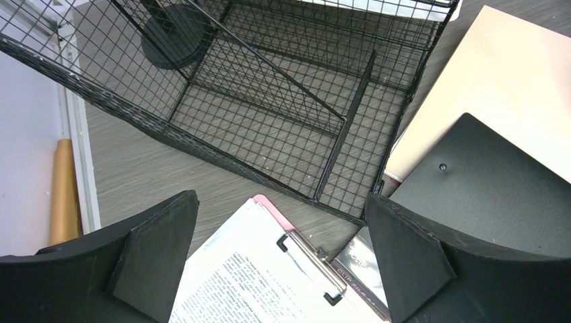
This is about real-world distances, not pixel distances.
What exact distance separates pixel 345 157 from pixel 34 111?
487 mm

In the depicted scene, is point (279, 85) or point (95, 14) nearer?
point (279, 85)

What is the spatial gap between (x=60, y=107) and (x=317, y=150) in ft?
1.48

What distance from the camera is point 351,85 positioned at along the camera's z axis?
0.40 m

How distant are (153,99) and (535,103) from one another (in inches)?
19.63

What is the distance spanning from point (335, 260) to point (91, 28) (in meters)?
0.54

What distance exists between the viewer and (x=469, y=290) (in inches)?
2.61

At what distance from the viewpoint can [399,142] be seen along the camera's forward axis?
35.9cm

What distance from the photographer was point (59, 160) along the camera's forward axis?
45.2 centimetres

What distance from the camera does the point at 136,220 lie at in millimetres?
102

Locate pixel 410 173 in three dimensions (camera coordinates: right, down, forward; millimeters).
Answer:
(151, 14, 350)

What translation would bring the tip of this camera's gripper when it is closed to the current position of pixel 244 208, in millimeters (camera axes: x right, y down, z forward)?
(-49, 41, 222)

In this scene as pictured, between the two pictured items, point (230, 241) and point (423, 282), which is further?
point (230, 241)

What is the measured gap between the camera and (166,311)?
0.11 metres

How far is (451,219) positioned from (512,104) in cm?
15.6

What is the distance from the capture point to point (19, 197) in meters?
0.39

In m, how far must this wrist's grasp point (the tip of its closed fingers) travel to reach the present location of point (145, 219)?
0.07

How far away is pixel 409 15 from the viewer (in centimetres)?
26.4

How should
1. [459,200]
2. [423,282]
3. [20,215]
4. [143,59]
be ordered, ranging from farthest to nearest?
[143,59]
[20,215]
[459,200]
[423,282]

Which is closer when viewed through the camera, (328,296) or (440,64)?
(328,296)

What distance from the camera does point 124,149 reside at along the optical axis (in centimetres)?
42.3

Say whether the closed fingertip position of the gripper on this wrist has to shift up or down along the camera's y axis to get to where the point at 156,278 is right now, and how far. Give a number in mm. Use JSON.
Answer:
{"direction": "down", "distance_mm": 23}

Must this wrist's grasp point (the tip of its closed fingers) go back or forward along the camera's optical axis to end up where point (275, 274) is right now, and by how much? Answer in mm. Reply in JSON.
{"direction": "forward", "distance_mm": 194}

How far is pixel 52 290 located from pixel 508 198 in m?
0.39

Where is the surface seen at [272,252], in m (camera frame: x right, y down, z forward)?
(-0.016, 0.109, 0.350)

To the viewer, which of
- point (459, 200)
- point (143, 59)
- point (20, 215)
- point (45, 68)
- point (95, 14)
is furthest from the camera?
point (95, 14)

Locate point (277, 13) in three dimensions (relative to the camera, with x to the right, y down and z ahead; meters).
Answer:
(-0.013, -0.226, 0.441)
